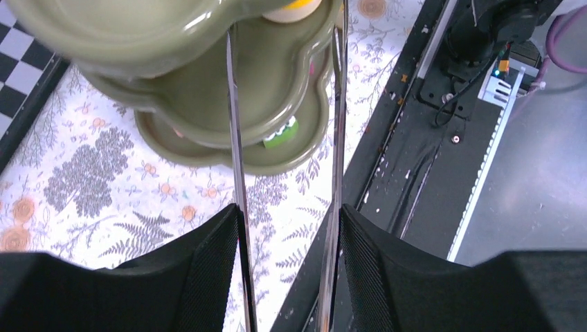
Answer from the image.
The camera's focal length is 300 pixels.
viewer distance to the spot at (x=151, y=176): 15.0 inches
measured depth of the spot at (x=132, y=256): 14.4 inches
depth at the spot at (x=63, y=64): 15.5 inches
